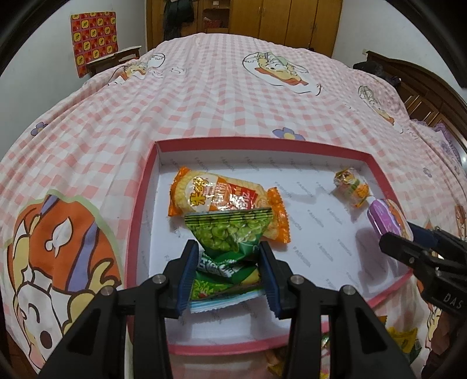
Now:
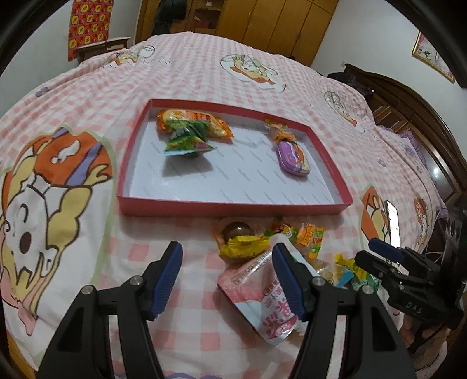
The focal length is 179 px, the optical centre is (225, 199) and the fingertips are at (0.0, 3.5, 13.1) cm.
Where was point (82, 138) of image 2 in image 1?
[74, 213]
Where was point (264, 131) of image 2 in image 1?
[319, 168]
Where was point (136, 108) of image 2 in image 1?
[139, 156]
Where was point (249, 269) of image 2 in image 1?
out of view
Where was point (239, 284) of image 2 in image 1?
out of view
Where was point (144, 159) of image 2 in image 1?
[160, 250]
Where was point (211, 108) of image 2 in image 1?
[247, 144]
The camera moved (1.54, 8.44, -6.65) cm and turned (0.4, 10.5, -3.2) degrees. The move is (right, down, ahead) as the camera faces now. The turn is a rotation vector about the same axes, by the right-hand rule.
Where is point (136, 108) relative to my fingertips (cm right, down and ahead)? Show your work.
In image 1: (139, 156)
Lens distortion: too large to triangulate
Depth by eye ≈ 21.3 cm
Right of the camera ≈ -13.0 cm
Down from the camera ≈ -13.2 cm
From the fingertips = (right, down, depth) - fingertips = (-13.0, -13.2, 21.3) - (0.0, 3.5, 13.1) = (-13.0, -16.7, 8.2) cm
Between the fingers? no
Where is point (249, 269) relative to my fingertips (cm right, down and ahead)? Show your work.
In image 1: out of view, so can't triangulate
Depth by eye ≈ 12.6 cm
Right of the camera ≈ 1.8 cm
Down from the camera ≈ 5.3 cm
From the fingertips = (right, down, depth) - fingertips = (1.8, 5.3, 12.6) - (0.0, 3.5, 13.1) = (1.8, 1.8, -0.5) cm
Between the fingers? maybe
